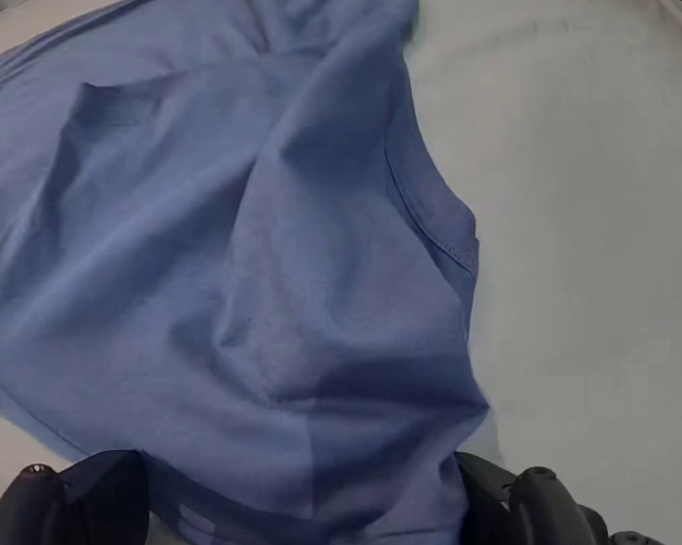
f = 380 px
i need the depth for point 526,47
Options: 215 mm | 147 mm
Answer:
215 mm
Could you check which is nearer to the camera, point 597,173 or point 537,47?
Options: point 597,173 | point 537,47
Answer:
point 597,173
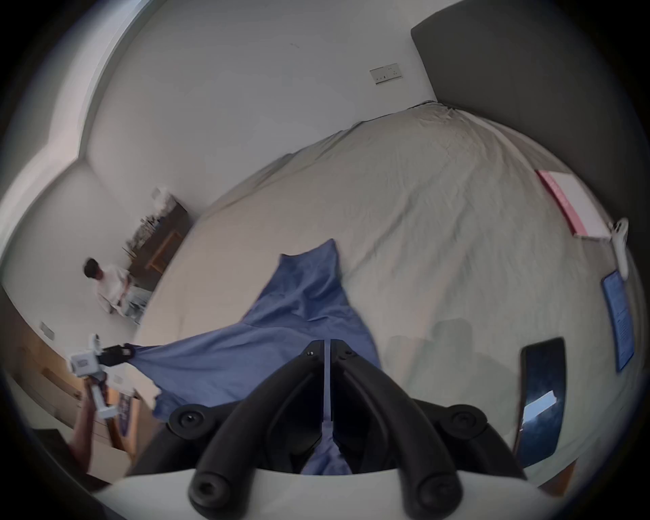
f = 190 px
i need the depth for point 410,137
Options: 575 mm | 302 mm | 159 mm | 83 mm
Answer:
575 mm
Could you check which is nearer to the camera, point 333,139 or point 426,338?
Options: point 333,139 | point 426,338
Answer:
point 426,338
